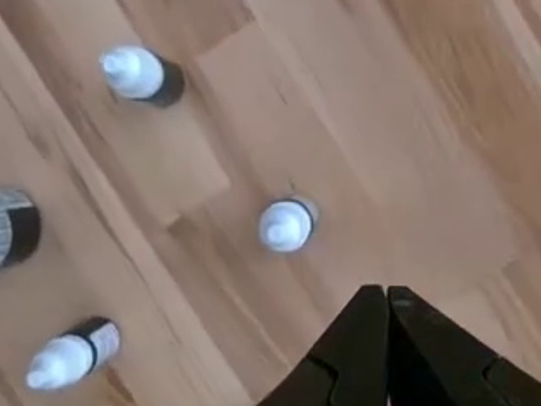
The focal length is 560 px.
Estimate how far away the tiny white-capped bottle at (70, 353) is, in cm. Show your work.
Physical span ≈ 1.8 cm
Endpoints: (60, 334), (83, 375)
Span in pixels = √((83 - 60)² + (375 - 334)²) = 47 px
Depth = focal length × physical span / span in pixels = 560 × 1.8 / 47 = 21.4 cm
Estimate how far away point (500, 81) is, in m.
0.220
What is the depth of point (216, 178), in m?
0.231
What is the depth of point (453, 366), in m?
0.071
